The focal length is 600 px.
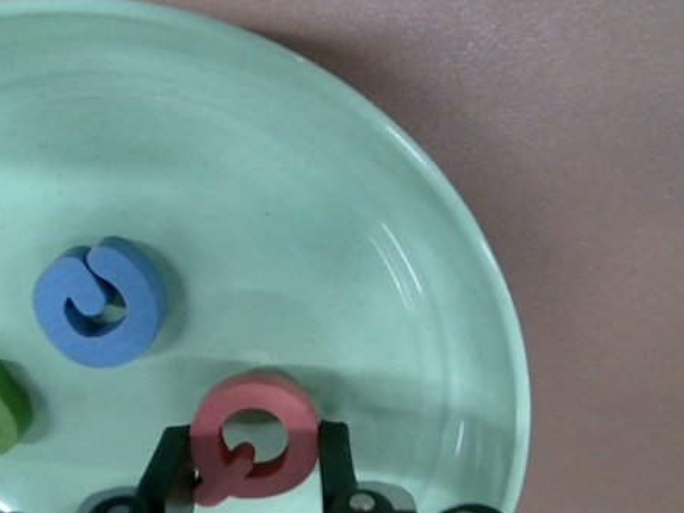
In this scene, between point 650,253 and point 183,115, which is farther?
point 650,253

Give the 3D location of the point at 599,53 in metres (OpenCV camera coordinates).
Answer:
(0.060, -0.047, 0.142)

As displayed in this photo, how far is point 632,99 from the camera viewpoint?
14.6cm

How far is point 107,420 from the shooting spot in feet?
0.527

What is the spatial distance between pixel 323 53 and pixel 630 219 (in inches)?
3.41

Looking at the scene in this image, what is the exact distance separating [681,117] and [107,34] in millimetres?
133

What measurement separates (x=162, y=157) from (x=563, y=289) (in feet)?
0.350

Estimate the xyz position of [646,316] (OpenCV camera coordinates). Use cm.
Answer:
(7.9, 1.6, 16.3)

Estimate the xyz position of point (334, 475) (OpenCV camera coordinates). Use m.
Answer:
(-0.002, 0.047, 0.131)

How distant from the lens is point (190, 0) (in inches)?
5.28

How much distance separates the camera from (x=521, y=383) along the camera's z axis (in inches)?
5.36

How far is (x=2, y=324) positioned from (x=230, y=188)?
0.072 meters

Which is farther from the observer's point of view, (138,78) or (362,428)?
(362,428)

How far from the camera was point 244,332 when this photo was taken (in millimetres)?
155

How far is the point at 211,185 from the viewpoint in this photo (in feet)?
0.469

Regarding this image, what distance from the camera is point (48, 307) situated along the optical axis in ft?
0.471

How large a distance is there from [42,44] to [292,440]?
107mm

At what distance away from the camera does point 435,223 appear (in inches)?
5.25

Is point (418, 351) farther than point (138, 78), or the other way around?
point (418, 351)

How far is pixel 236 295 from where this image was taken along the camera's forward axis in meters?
0.152
